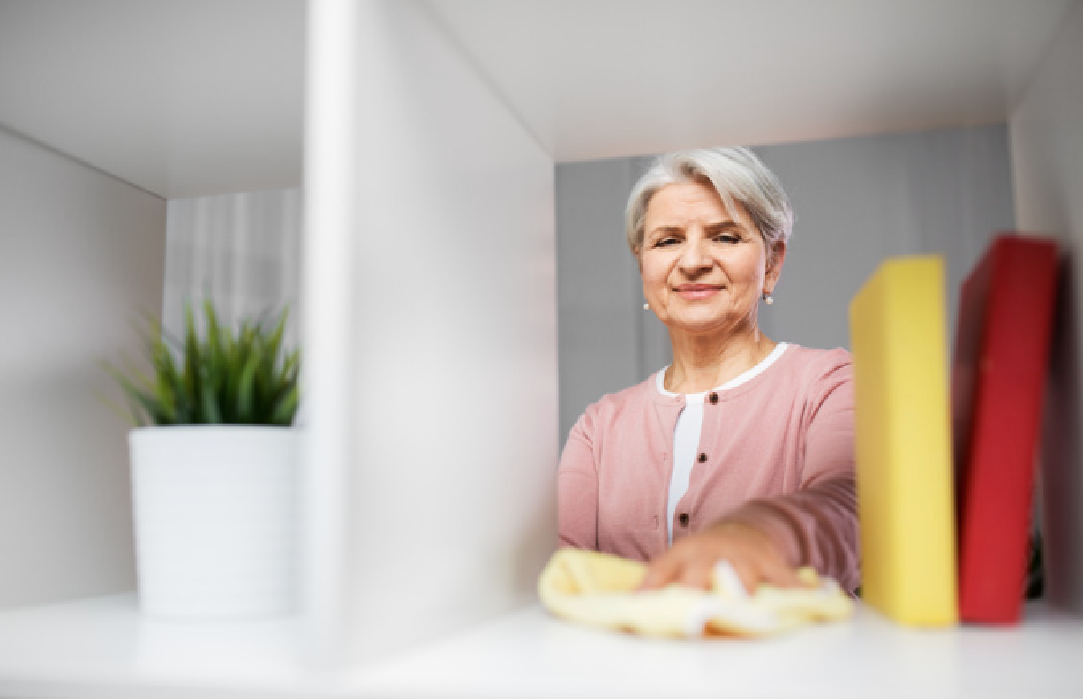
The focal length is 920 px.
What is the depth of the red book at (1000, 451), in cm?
61.4
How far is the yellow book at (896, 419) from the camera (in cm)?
61.0
